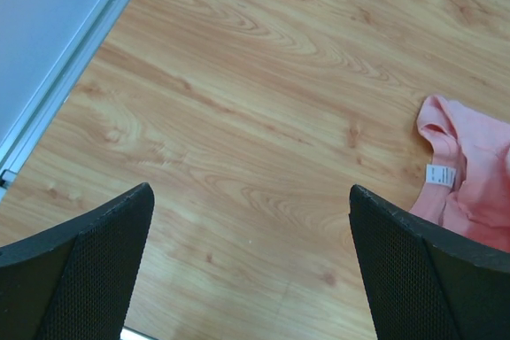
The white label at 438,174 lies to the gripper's right.
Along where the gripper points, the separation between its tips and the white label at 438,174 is 169 millimetres.
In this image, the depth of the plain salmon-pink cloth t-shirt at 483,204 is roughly 397 millimetres.
